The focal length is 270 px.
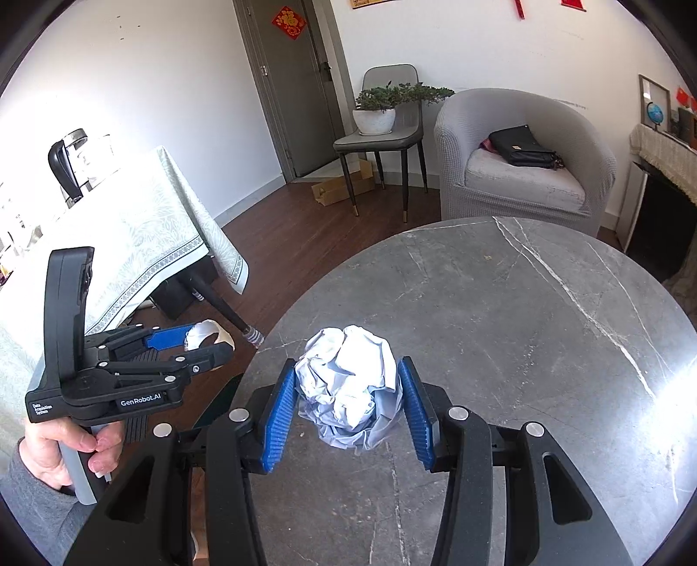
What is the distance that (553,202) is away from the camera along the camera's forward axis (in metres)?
0.689

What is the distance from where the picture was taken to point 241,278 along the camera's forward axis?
2.116ft

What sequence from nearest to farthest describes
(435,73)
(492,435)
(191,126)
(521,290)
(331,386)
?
(492,435) → (331,386) → (521,290) → (435,73) → (191,126)

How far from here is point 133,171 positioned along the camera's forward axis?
0.376 meters

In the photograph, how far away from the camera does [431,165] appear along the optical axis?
1.453 meters

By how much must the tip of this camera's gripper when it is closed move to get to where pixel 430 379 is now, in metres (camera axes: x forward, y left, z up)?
(0.037, -0.054, -0.021)

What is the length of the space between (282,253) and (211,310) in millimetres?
463

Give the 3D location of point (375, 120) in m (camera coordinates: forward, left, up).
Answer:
(1.117, -0.137, 0.853)

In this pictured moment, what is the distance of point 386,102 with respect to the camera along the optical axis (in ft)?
3.130

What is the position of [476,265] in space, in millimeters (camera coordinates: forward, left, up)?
(235, -123, 27)

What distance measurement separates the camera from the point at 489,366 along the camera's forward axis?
0.529ft

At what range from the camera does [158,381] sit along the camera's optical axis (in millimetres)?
124

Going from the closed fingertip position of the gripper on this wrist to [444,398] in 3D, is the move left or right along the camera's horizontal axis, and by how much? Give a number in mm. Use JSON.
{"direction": "right", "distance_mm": 32}

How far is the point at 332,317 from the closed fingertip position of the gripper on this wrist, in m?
0.099

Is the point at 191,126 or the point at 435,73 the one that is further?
the point at 191,126

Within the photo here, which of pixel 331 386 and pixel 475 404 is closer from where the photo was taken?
pixel 331 386

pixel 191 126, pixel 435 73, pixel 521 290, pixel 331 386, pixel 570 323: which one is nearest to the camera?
pixel 331 386

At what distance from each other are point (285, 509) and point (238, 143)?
2.236 metres

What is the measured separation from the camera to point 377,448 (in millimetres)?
140

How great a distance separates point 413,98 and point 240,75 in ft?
4.768

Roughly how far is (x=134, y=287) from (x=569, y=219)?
1314 millimetres

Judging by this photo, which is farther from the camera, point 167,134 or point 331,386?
point 167,134

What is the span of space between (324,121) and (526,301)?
106.10 inches

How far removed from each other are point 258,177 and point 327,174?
0.597 metres

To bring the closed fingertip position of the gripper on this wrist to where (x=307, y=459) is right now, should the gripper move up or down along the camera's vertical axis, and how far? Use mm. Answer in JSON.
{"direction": "down", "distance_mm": 66}

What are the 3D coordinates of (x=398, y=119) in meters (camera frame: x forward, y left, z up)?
(1.242, -0.280, 0.969)

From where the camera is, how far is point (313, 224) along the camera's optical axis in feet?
4.925
